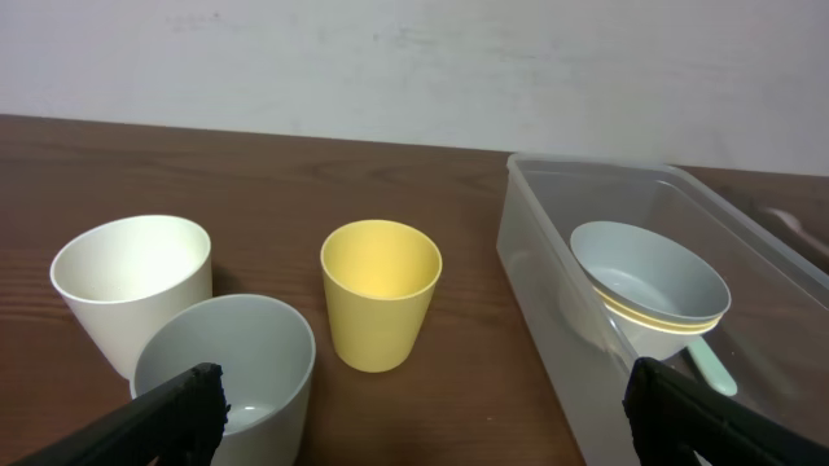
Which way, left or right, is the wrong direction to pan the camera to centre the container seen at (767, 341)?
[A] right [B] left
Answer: [B]
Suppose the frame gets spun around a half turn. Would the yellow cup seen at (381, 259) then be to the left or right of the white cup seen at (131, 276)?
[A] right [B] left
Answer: [B]
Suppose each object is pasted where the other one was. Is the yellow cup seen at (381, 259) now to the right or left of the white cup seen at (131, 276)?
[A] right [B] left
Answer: [B]
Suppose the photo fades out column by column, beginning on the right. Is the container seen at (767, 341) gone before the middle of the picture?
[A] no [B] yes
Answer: [B]
